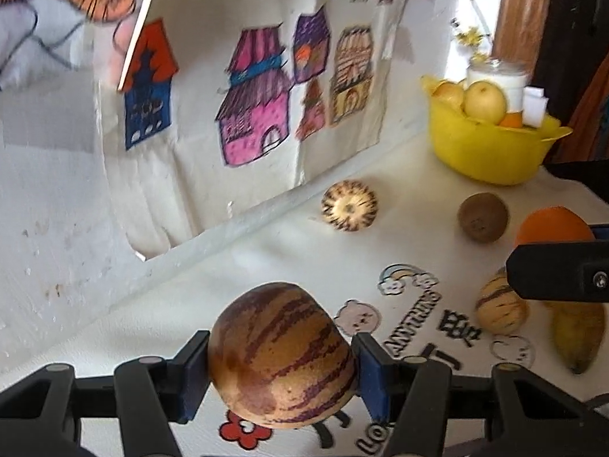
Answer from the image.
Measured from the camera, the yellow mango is 27.3 cm away.
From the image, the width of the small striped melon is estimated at 5.2 cm.
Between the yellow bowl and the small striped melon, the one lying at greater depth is the yellow bowl.
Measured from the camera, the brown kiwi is 39.7 cm away.
